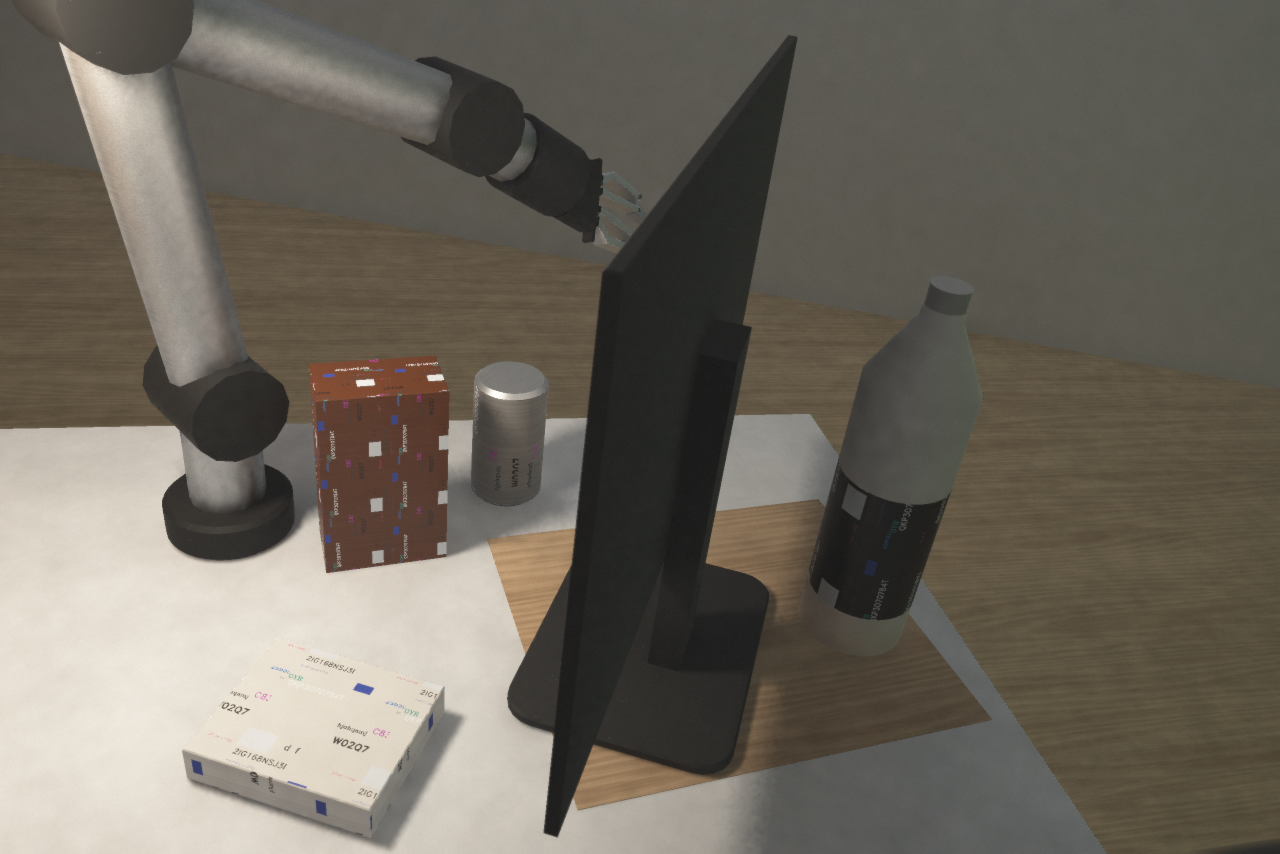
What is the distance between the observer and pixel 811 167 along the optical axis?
3.173 m

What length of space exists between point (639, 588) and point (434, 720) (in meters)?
0.194

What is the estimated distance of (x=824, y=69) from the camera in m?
3.018

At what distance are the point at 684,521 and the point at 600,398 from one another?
322 millimetres

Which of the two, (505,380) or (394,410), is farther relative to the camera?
(505,380)

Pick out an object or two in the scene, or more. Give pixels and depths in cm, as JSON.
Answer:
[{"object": "can", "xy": [508, 432], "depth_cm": 88.6}, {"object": "bottle", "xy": [894, 477], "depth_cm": 72.8}]

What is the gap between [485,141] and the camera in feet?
2.724

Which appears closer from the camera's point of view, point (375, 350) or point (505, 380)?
point (505, 380)

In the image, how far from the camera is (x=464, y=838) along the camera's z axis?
0.638m

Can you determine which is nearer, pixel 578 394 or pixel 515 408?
pixel 515 408

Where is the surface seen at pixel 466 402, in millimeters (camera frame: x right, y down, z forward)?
(-450, -64, 2601)

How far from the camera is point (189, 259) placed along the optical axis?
2.298 ft

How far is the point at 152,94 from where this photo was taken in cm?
63.3

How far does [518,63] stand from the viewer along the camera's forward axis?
3.175 metres

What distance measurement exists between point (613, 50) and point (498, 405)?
8.225 feet

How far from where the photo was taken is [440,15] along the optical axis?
3144 mm

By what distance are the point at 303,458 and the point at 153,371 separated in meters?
0.202

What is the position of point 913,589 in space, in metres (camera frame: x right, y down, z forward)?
(0.218, 0.129, 0.799)
